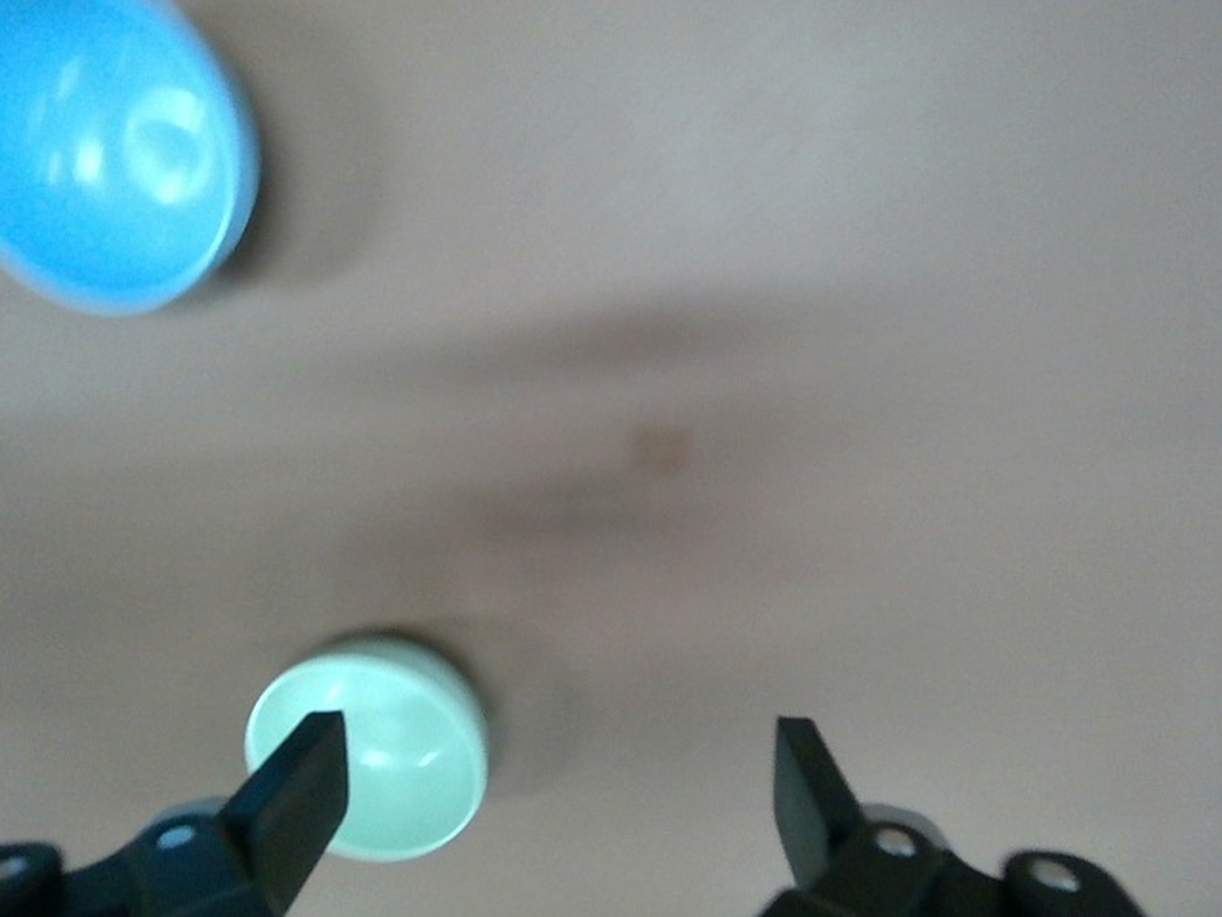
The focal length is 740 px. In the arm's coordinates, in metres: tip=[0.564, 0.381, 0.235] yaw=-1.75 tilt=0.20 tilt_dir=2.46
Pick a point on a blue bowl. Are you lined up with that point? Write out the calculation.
Blue bowl: pixel (128, 142)
Going straight down, the gripper lands at: (633, 446)
Error right in the image ~ -0.232 m
Error up in the image ~ 0.151 m
Image right, in the arm's axes = (cos(yaw), sin(yaw)) = (cos(-1.75), sin(-1.75)) = (-0.178, -0.984)
Image up, in the arm's axes = (-sin(yaw), cos(yaw)) = (0.984, -0.178)
Move = error right * image right + error up * image up = -0.232 * (-0.178, -0.984) + 0.151 * (0.984, -0.178) = (0.190, 0.201) m
Target = tip + move = (0.564, 0.381) + (0.190, 0.201) = (0.754, 0.582) m
Length of the move = sqrt(0.190**2 + 0.201**2) = 0.277 m
Lined up (within 0.02 m)? 0.277 >= 0.02, so no
